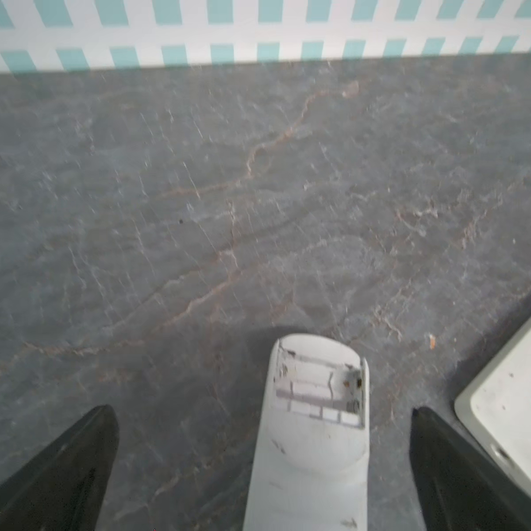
**Question:** Along the tool's pointing axis, how far past the tip is the slim remote at pixel (312, 414) in inches? Format: JSON
**Answer:** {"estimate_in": 1.6}

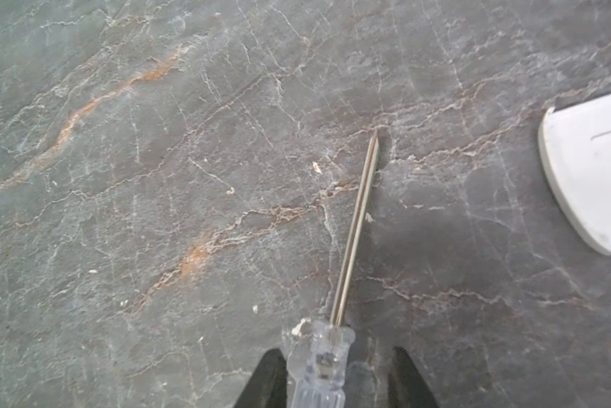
**Question:** Along the tool's pointing axis, how far past the tip is the screwdriver at pixel (315, 404) in inches? Format: JSON
**Answer:** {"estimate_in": 0.5}

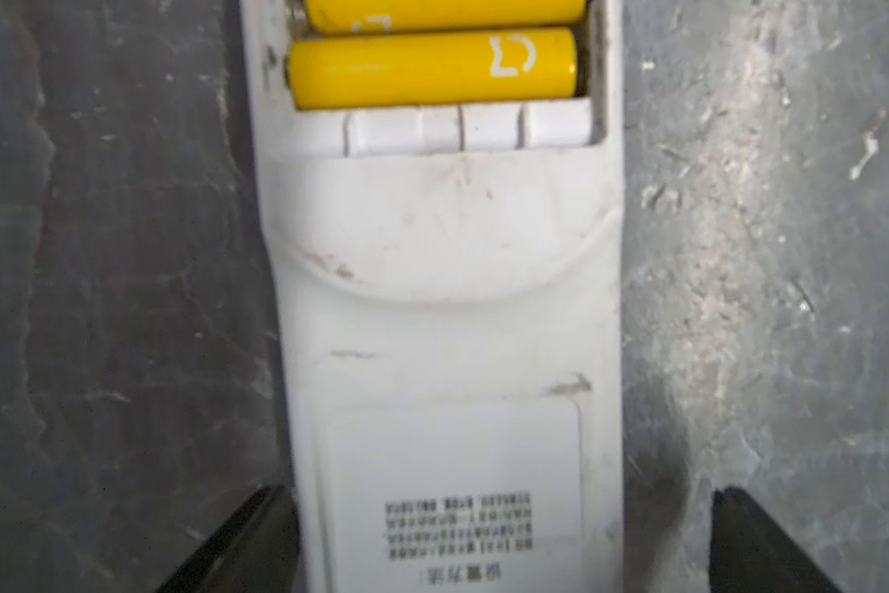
**Question:** Along the tool's pointing axis, how far past the tip is the white remote control at pixel (450, 293) in inches? Format: JSON
**Answer:** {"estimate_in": 0.2}

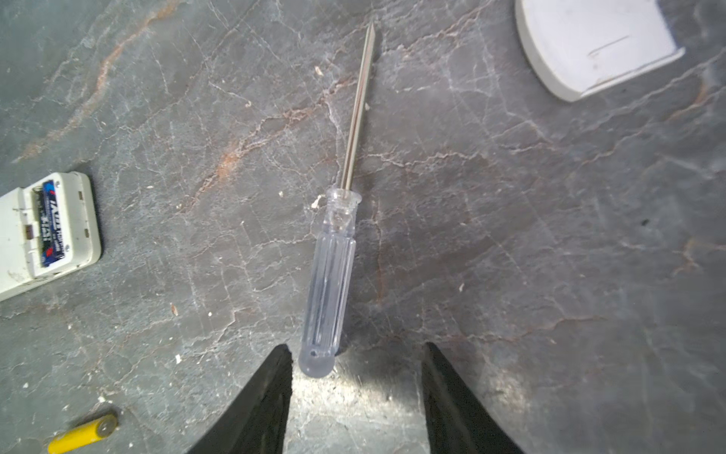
**Question:** Along the tool's pointing axis, how far past the tip is the white battery cover at pixel (589, 42) in inches? Format: JSON
**Answer:** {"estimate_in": 1.9}

